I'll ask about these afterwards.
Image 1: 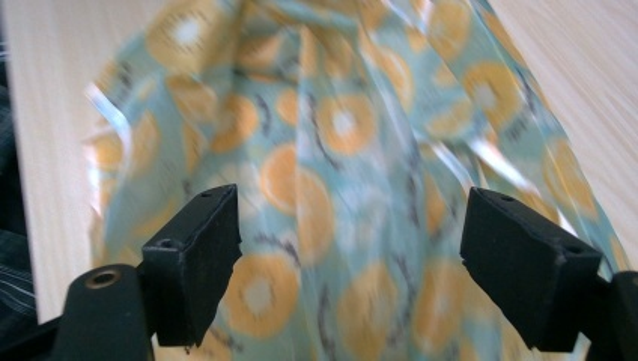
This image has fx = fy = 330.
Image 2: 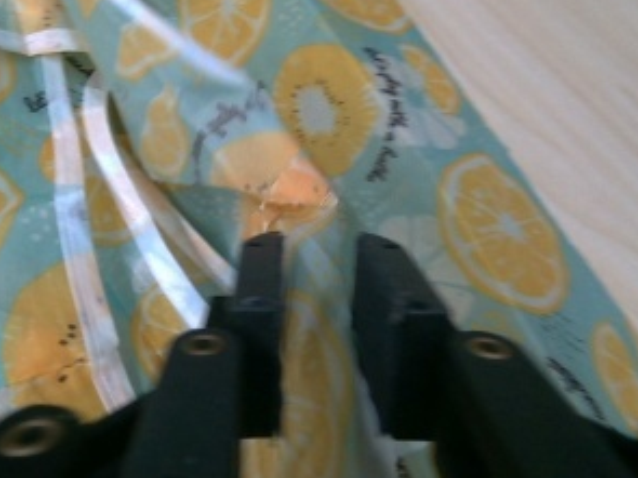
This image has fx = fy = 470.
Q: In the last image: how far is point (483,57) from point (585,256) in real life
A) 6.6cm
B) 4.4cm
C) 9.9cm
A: C
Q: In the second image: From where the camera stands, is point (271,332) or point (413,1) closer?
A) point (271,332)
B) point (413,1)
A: A
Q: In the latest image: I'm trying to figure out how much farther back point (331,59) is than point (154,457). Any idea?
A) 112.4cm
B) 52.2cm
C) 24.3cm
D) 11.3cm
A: D
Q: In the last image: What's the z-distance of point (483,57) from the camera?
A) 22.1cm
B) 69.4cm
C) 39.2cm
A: A
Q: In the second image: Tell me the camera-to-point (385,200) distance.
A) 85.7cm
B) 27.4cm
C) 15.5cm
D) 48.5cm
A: C
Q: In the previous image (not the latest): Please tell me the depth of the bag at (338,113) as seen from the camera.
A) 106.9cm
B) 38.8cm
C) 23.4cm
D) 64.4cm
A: C
